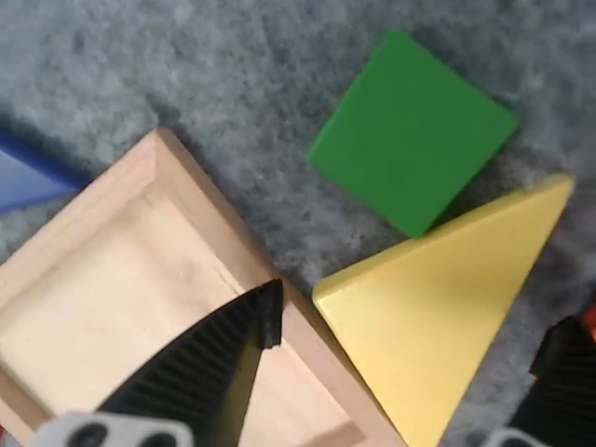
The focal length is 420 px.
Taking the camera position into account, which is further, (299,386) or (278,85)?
(299,386)

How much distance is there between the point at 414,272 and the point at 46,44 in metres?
0.12

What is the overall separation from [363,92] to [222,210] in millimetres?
51

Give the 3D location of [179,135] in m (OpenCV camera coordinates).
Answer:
(-0.035, -0.024, 0.116)

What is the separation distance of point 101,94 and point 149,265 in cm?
5.3

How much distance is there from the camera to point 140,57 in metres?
0.11

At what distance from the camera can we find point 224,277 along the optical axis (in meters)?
0.13

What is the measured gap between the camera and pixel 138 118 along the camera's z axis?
0.11 m

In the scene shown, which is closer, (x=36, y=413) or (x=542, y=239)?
(x=542, y=239)

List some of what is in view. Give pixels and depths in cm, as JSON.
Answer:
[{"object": "green square", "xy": [413, 131], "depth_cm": 10.1}, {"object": "yellow triangle", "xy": [447, 297], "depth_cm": 11.9}]

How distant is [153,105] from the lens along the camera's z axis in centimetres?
11.2

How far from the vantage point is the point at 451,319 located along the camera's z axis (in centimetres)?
12.2

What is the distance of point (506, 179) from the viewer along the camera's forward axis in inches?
4.28

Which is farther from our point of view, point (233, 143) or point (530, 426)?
point (233, 143)

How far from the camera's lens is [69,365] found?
154 mm

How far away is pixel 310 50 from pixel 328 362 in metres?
0.09

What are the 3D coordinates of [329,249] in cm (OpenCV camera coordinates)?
(0.7, 0.7, 12.3)

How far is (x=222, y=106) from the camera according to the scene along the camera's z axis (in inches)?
4.31
